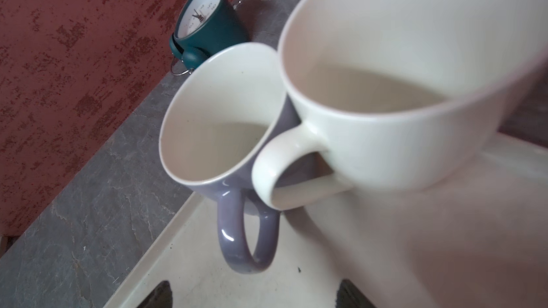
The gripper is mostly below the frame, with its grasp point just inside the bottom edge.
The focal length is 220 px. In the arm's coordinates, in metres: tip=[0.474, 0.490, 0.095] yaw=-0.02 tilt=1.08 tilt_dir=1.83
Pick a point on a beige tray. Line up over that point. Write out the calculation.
Beige tray: pixel (454, 254)
Where the gripper would land: (295, 300)
Error right in the picture ~ 0.091 m
Error up in the picture ~ 0.017 m
Picture right, in the arm's axes = (cos(yaw), sin(yaw)) = (cos(-0.02), sin(-0.02)) = (1.000, -0.020)
Picture up, in the arm's axes = (-sin(yaw), cos(yaw)) = (0.020, 1.000)
Move = error right * picture right + error up * picture up = 0.091 * (1.000, -0.020) + 0.017 * (0.020, 1.000) = (0.091, 0.015) m
Target = tip + move = (0.474, 0.490) + (0.091, 0.015) = (0.565, 0.505) m
Distance to move = sqrt(0.091**2 + 0.015**2) = 0.092 m
Lined up before moving (within 0.02 m)? 0.092 >= 0.02, so no
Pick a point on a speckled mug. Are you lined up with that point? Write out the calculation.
Speckled mug: pixel (231, 108)
Where the gripper would land: (295, 300)
Error right in the picture ~ -0.014 m
Error up in the picture ~ 0.113 m
Picture right, in the arm's axes = (cos(yaw), sin(yaw)) = (cos(-0.02), sin(-0.02)) = (1.000, -0.020)
Picture up, in the arm's axes = (-sin(yaw), cos(yaw)) = (0.020, 1.000)
Move = error right * picture right + error up * picture up = -0.014 * (1.000, -0.020) + 0.113 * (0.020, 1.000) = (-0.012, 0.113) m
Target = tip + move = (0.474, 0.490) + (-0.012, 0.113) = (0.462, 0.603) m
Distance to move = sqrt((-0.012)**2 + 0.113**2) = 0.114 m
Lined up (within 0.02 m)? 0.114 >= 0.02, so no
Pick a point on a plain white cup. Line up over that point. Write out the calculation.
Plain white cup: pixel (467, 39)
Where the gripper would land: (295, 300)
Error right in the picture ~ 0.102 m
Error up in the picture ~ 0.076 m
Picture right, in the arm's axes = (cos(yaw), sin(yaw)) = (cos(-0.02), sin(-0.02)) = (1.000, -0.020)
Picture up, in the arm's axes = (-sin(yaw), cos(yaw)) = (0.020, 1.000)
Move = error right * picture right + error up * picture up = 0.102 * (1.000, -0.020) + 0.076 * (0.020, 1.000) = (0.104, 0.074) m
Target = tip + move = (0.474, 0.490) + (0.104, 0.074) = (0.578, 0.564) m
Distance to move = sqrt(0.104**2 + 0.074**2) = 0.128 m
Lined up before moving (within 0.02 m)? 0.128 >= 0.02, so no
